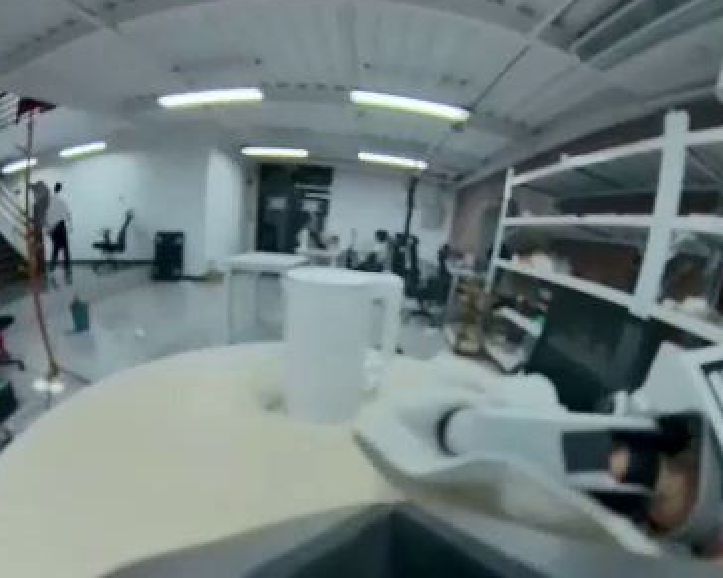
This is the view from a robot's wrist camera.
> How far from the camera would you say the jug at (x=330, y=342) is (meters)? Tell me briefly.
Measured from the camera, the jug at (x=330, y=342) is 0.453 meters away.
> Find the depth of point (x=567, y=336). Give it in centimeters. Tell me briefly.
Point (x=567, y=336) sits 107.4 centimeters from the camera.
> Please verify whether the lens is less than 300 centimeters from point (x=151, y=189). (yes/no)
No
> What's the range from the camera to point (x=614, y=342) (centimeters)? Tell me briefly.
The distance from the camera to point (x=614, y=342) is 95.9 centimeters.
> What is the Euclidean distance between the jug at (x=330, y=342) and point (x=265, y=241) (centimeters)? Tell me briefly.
distance from the jug at (x=330, y=342) to point (x=265, y=241) is roughly 556.4 centimeters
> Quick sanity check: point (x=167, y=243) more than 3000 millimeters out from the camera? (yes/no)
Yes
